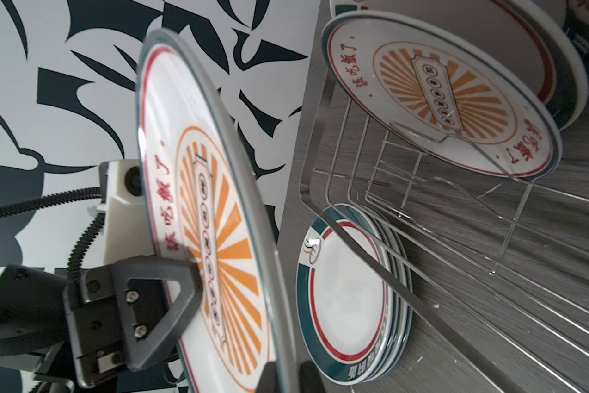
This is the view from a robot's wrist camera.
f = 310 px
1. What planar nudge makes the fingers point straight at the top plate at (210, 226)?
Left by 3.5 centimeters, up by 1.2 centimeters.
2. In this picture, the dish rack at (386, 186) is left of the gripper or right?
Right.
